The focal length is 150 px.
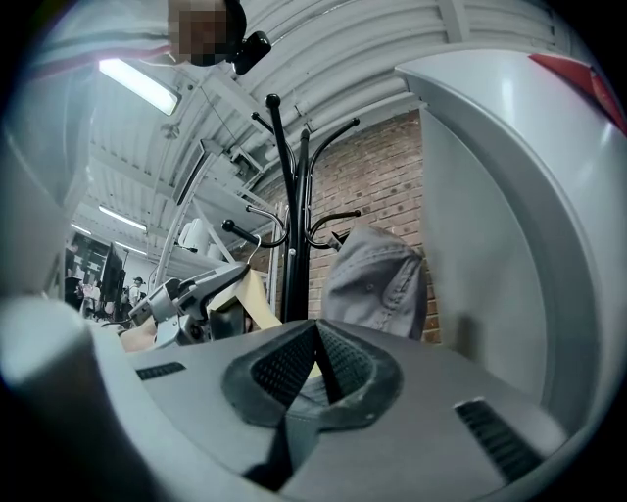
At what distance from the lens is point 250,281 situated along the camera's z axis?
0.600 feet

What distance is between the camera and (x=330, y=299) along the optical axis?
153mm

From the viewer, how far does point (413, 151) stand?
0.696 meters

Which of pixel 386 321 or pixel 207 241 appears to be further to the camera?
pixel 207 241

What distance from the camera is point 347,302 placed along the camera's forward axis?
0.148 metres

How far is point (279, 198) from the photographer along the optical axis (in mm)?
1320

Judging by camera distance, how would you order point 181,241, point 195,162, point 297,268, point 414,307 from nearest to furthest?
point 414,307, point 297,268, point 181,241, point 195,162

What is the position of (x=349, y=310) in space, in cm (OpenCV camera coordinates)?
(3.6, 6.4, 14.5)

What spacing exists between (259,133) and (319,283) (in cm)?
144.3

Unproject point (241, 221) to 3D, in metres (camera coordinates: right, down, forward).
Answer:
(-0.578, -0.217, 1.088)

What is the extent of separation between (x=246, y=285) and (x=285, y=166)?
0.643 ft

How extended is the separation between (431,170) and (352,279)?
284 mm

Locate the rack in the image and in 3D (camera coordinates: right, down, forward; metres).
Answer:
[293,245], at (-0.040, -0.006, 0.272)

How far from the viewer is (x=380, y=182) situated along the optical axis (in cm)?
77.4

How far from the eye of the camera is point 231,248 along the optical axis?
4.931ft

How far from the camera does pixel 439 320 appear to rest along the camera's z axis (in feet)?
1.412

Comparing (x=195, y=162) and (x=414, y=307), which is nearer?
(x=414, y=307)

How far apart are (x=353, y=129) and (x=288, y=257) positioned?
4.241 feet
